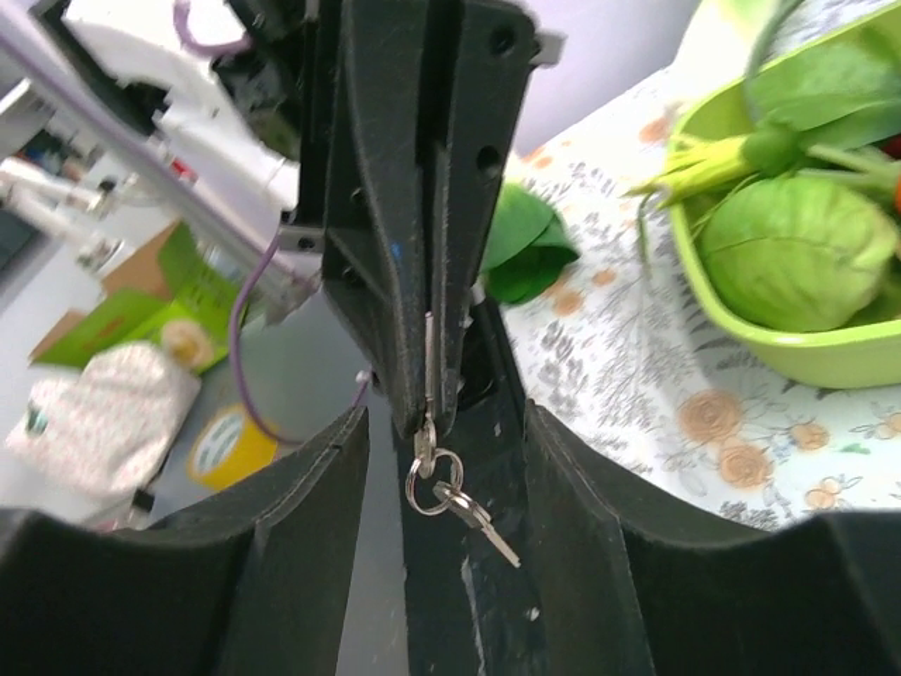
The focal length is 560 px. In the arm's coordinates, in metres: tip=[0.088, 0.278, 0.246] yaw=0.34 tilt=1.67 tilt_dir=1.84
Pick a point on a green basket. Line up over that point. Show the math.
Green basket: at (862, 355)
Going straight down, the gripper lands at: (445, 415)
Offset right in the picture ≈ 0.134 m
Offset up in the picture ≈ 0.099 m
Picture right, in the arm's axes = (cos(yaw), sin(yaw)) = (cos(0.34), sin(0.34)) = (0.943, 0.333)
Picture up, in the arm's axes = (-sin(yaw), cos(yaw)) = (-0.333, 0.943)
Move = offset right × picture right + offset up × picture up = 0.134 × (0.943, 0.333) + 0.099 × (-0.333, 0.943) = (0.093, 0.138) m
New position = tip + move = (0.088, 0.278) + (0.093, 0.138) = (0.181, 0.416) m
Distance to move = √(0.093² + 0.138²) = 0.166 m
Lined up already (within 0.02 m)? 0.166 ≥ 0.02, so no
